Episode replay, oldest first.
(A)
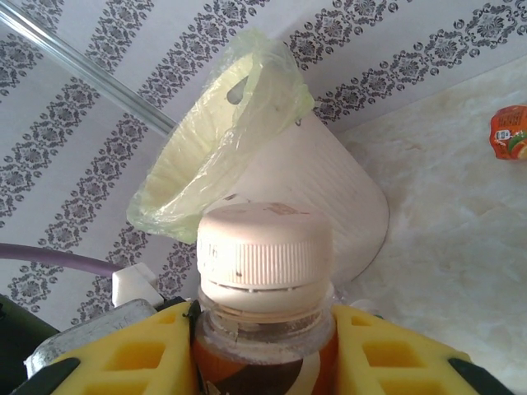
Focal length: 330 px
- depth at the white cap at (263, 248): 6.5 centimeters
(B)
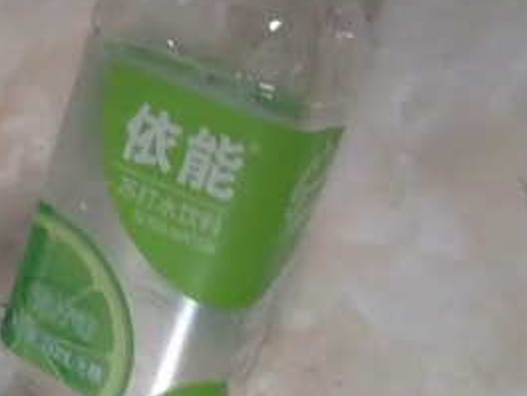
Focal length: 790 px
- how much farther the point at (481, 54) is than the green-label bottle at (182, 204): 3.3 centimeters
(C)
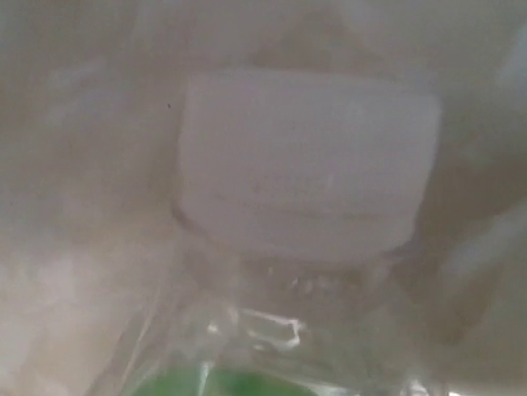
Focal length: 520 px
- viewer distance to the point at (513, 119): 9.1 centimeters
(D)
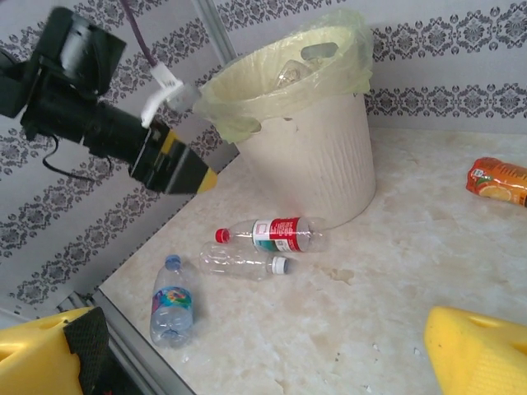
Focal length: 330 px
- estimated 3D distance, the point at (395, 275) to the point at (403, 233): 8.6 centimeters
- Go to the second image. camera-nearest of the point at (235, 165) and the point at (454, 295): The point at (235, 165)
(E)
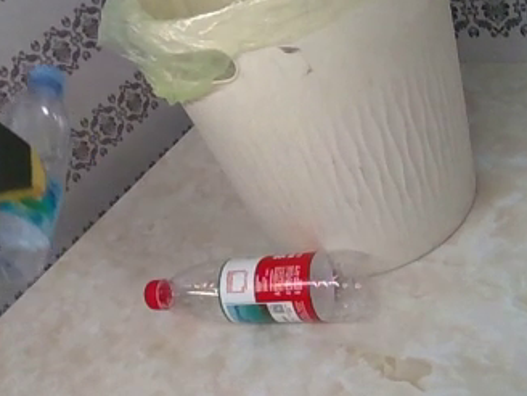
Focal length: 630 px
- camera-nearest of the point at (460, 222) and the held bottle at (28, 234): The held bottle at (28, 234)
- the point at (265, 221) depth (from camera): 61.5 centimeters
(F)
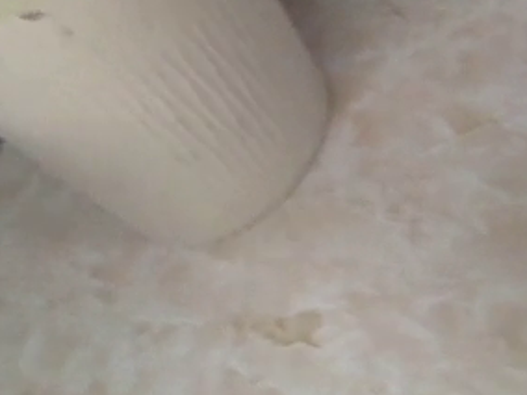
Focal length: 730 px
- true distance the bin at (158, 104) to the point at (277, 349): 18.8 centimeters
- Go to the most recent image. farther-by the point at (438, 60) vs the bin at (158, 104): 10.0 centimeters
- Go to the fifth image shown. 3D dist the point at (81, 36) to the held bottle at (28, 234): 49.6 centimeters
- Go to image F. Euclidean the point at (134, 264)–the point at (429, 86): 29.6 centimeters
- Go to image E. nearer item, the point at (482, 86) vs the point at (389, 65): The point at (389, 65)
